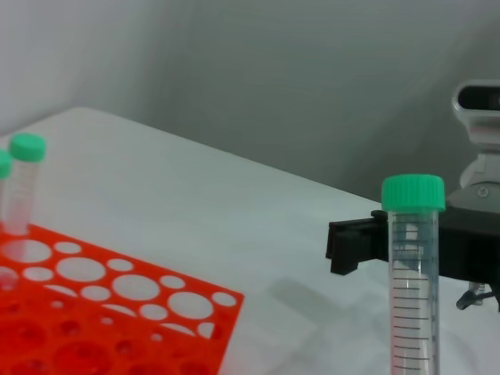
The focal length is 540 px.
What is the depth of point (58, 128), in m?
0.659
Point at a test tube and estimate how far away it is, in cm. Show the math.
Pixel: (27, 145)
Opposite edges: (17, 235), (28, 134)
Span in pixels = √((28 − 17)² + (235 − 134)²) = 102 px
True span ≈ 6.7 cm
Distance from the camera = focal length × true span / span in pixels = 540 × 6.7 / 102 = 35.5 cm
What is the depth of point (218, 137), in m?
1.000
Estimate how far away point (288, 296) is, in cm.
48.8
